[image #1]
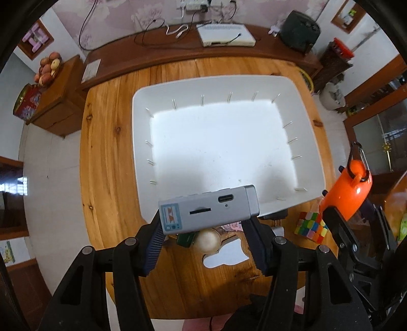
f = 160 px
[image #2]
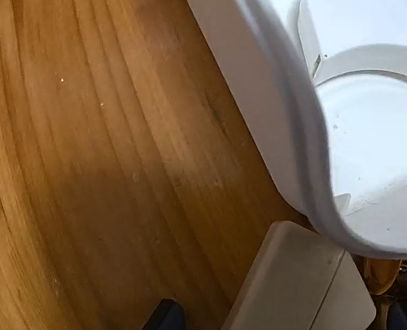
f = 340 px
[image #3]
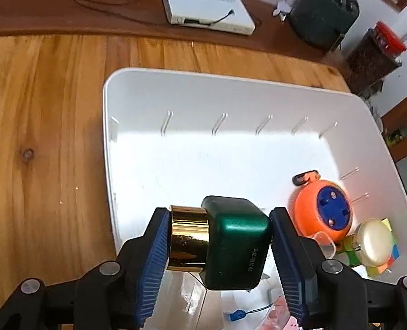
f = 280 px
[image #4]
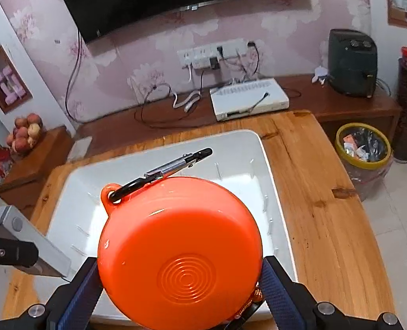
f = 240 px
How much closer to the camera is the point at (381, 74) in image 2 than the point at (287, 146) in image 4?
29.7 centimetres
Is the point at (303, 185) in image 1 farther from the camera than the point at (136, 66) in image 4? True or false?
false
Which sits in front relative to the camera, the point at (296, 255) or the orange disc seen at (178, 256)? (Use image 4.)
the orange disc seen at (178, 256)
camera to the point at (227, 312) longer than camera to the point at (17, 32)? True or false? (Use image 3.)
false
